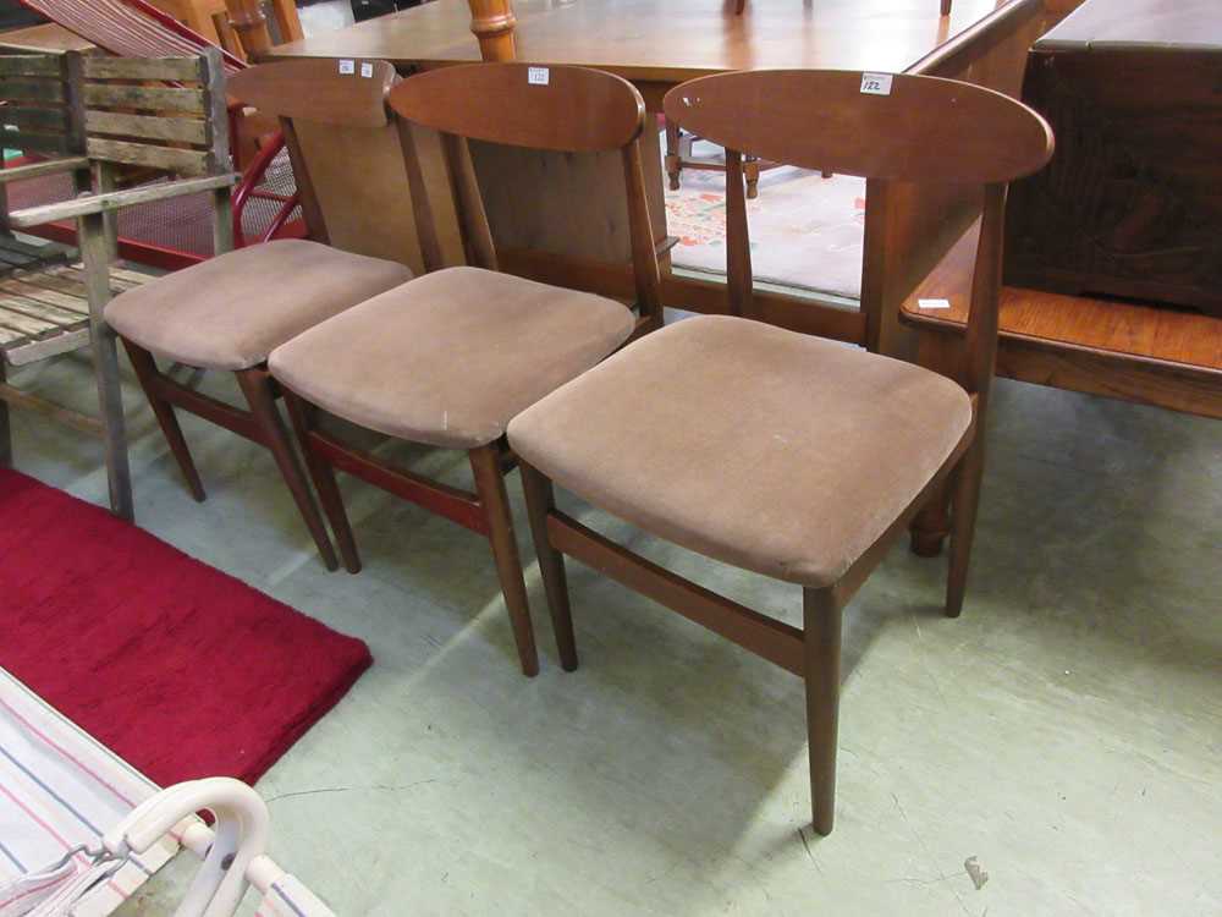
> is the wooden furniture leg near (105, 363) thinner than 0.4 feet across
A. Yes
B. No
A
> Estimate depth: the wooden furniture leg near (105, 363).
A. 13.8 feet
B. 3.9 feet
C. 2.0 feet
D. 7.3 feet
D
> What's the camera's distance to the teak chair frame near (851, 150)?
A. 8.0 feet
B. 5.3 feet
B
